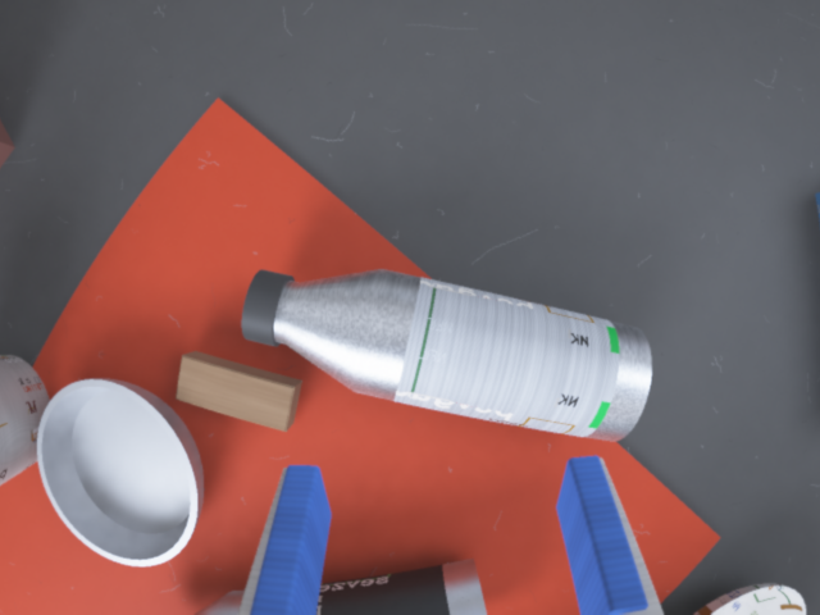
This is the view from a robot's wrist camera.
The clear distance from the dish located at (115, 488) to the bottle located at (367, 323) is 57 mm.
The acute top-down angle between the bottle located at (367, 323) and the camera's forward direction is 74 degrees.
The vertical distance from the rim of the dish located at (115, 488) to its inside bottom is 21 mm.
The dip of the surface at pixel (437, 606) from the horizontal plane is 55 degrees.
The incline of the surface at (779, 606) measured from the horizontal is 46 degrees.
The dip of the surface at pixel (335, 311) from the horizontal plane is 27 degrees.
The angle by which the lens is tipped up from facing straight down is 2 degrees.
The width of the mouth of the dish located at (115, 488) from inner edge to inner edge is 92 mm.
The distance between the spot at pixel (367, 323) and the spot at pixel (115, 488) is 180 mm.
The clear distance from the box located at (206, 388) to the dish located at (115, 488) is 8 mm.
